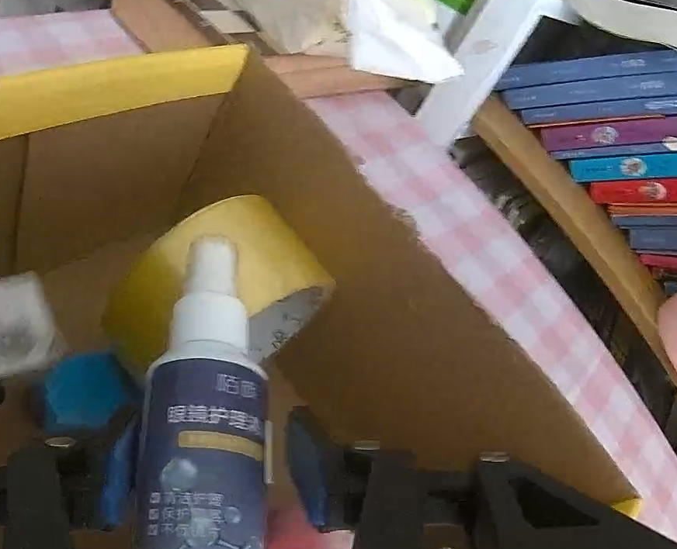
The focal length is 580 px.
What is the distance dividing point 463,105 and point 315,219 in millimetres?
321

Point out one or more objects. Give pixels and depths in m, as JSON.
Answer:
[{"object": "blue spray bottle", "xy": [203, 432], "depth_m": 0.117}, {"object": "blue block", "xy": [79, 395], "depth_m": 0.202}]

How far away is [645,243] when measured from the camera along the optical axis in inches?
19.54

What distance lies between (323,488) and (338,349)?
0.474 feet

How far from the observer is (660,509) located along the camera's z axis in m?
0.375

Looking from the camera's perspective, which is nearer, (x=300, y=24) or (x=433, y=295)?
(x=433, y=295)

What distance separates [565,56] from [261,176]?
1.348 ft

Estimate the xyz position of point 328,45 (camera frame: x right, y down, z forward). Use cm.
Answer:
(-0.2, -15.9, 38.3)

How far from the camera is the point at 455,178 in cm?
49.2

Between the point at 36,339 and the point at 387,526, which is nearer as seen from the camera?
the point at 387,526

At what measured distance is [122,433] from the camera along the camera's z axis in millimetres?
113

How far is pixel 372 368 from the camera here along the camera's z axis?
0.770ft

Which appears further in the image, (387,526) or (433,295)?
(433,295)

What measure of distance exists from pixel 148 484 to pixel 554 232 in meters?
0.558

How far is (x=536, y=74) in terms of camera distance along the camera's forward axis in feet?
1.717

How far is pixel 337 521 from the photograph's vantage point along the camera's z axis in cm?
9.8

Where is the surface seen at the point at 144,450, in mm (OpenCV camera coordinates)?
(-41, 39, 117)

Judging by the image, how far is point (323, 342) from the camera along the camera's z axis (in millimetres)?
248
